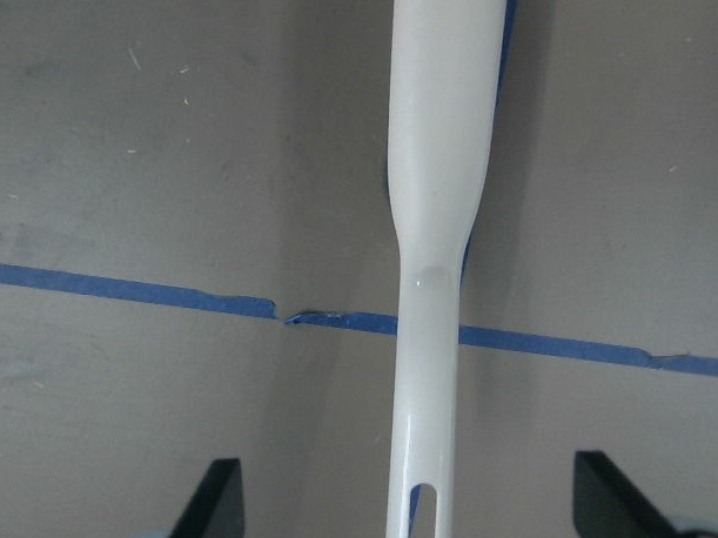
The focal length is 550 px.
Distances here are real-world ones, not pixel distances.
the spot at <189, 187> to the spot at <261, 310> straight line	0.067 m.
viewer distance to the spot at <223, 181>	0.252 m.
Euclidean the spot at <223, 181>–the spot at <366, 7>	0.099 m.
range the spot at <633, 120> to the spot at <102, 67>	0.238 m.
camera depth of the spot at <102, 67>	0.239 m.
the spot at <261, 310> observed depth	0.268 m.
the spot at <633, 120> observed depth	0.247 m.
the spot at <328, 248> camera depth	0.261 m.
